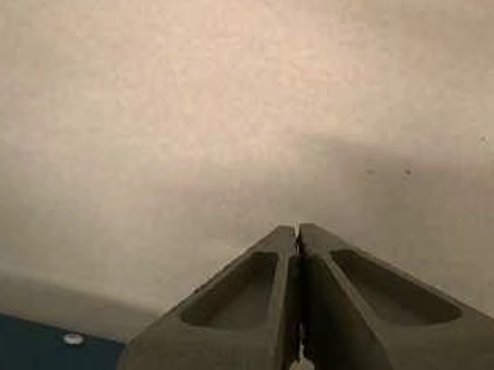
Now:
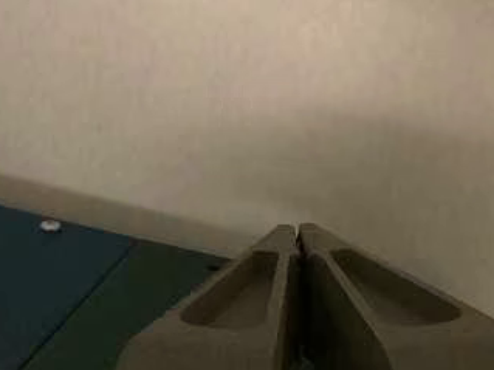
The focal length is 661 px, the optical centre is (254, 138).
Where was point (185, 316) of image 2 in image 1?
on the gripper
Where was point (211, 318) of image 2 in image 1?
on the gripper
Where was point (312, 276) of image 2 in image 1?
on the gripper
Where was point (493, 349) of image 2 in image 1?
on the gripper
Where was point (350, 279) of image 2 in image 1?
on the gripper
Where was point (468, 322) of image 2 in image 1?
on the gripper
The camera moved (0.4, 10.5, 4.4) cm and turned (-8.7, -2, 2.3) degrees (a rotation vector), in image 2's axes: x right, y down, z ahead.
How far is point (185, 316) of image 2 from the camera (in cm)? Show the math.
Same point in image 1: it moves with the camera, so can't triangulate
Depth by eye ≈ 9.1 cm
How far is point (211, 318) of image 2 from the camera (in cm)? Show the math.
Same point in image 1: it moves with the camera, so can't triangulate
Depth by eye ≈ 9.4 cm
